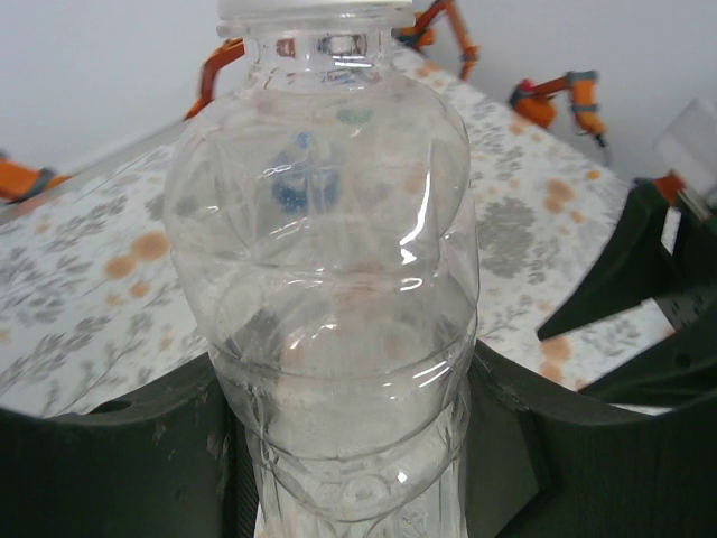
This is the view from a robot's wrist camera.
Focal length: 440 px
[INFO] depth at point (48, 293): 44.6 centimeters
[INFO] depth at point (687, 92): 66.6 centimeters
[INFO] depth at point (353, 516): 7.3 centimeters
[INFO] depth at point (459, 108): 75.7 centimeters
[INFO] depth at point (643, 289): 26.9 centimeters
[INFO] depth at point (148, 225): 51.2 centimeters
